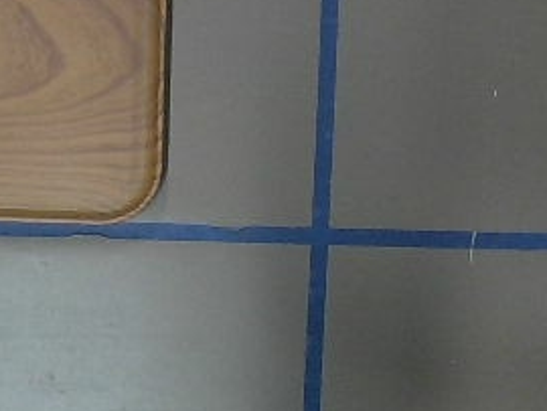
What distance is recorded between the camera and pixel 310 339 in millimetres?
545

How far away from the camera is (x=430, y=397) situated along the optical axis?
1.809 ft

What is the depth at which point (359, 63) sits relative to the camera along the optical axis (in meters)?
0.554

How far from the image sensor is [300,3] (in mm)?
552

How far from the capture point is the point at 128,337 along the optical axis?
0.533 meters

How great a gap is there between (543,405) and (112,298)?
0.846ft

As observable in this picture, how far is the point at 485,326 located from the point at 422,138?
0.375ft

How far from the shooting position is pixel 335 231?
1.801 ft

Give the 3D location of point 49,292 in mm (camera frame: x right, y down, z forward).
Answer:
(-129, 50, 529)

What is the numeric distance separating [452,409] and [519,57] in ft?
0.670

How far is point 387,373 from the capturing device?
0.549 meters

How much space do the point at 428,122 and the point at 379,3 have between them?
0.239 feet

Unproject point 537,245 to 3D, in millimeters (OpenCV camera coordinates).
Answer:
(150, 24, 562)

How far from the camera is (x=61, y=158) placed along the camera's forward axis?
531 millimetres

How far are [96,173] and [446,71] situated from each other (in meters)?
0.207

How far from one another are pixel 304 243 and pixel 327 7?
13.4 cm

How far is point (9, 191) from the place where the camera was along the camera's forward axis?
52.7 cm

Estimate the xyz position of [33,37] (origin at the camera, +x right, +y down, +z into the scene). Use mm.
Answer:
(-136, -96, 532)
